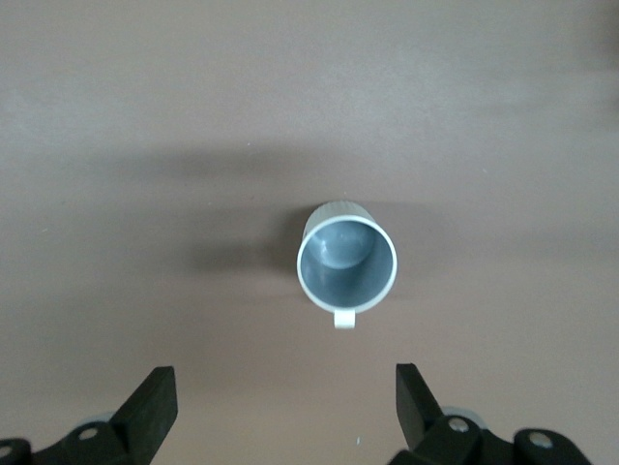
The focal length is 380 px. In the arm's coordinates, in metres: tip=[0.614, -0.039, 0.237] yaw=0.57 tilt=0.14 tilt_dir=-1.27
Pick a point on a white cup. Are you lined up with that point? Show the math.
White cup: at (346, 261)
Where the gripper would land: (303, 261)
Error right in the image ≈ 0.040 m
Error up in the image ≈ -0.028 m
Image right, in the arm's axes = (cos(yaw), sin(yaw)) = (cos(0.57), sin(0.57)) = (0.842, 0.540)
Image up, in the arm's axes = (-sin(yaw), cos(yaw)) = (-0.540, 0.842)
Move = error right × image right + error up × image up = 0.040 × (0.842, 0.540) + (-0.028) × (-0.540, 0.842) = (0.049, -0.002) m
New position = tip + move = (0.614, -0.039) + (0.049, -0.002) = (0.663, -0.041) m
Distance to move = √(0.049² + (-0.002)²) = 0.049 m
Lined up (within 0.02 m)? 0.049 ≥ 0.02, so no
